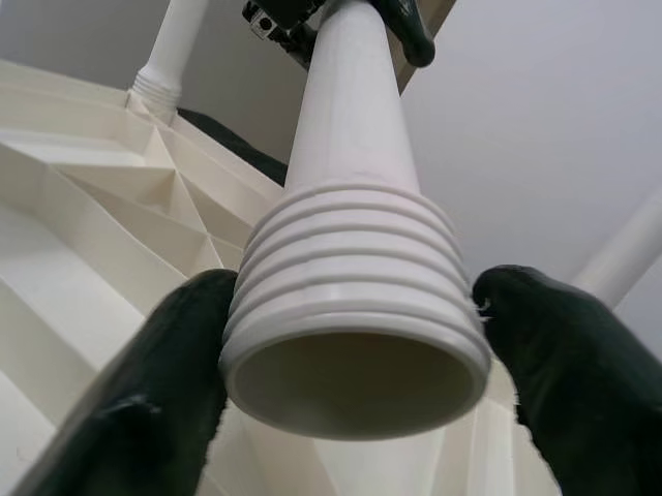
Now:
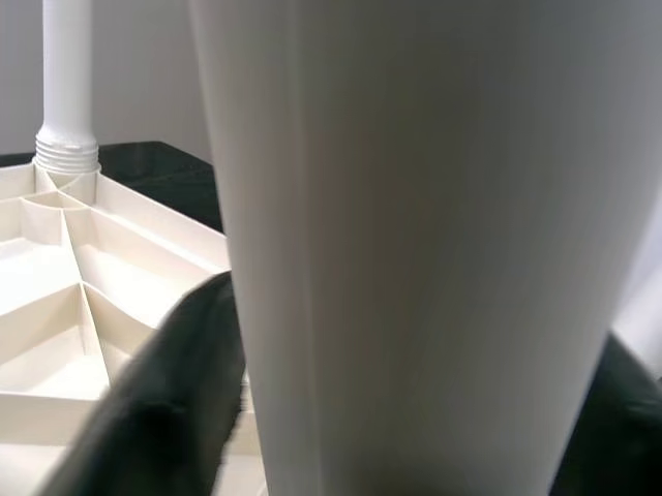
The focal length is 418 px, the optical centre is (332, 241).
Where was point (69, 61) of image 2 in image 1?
[183, 22]
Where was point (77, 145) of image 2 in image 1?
[168, 86]
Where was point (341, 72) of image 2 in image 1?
out of view
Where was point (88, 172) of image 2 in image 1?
[169, 110]
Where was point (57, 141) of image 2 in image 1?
[155, 78]
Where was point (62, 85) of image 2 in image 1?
[172, 38]
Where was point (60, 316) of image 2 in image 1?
[161, 185]
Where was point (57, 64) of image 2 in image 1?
[174, 22]
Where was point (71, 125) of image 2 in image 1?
[169, 70]
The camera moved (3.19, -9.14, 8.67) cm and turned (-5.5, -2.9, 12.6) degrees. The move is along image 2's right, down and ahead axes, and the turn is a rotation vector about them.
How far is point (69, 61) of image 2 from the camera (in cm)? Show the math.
Match in image 1: (183, 22)
Lens distortion: small
With the camera's turn undone = (183, 22) rotated by (5.5, 2.9, -12.6) degrees = (149, 11)
Parallax in x = 149 - 69 = 80 px
Pixels from centre = 149 - 332 = -183 px
Depth = (focal length * move right - pixels from centre * move ahead) / parallax = (418 * 3.19 - (-183) * 8.67) / 80 = (1333.42 - (-1586.61)) / 80 = 2920.03 / 80 = 36.5 cm
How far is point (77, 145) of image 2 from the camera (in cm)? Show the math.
Match in image 1: (168, 86)
Lens distortion: small
With the camera's turn undone = (168, 86) rotated by (5.5, 2.9, -12.6) degrees = (152, 81)
Parallax in x = 152 - 77 = 75 px
Pixels from centre = 152 - 332 = -180 px
Depth = (focal length * move right - pixels from centre * move ahead) / parallax = (418 * 3.19 - (-180) * 8.67) / 75 = (1333.42 - (-1560.6)) / 75 = 2894.02 / 75 = 38.6 cm
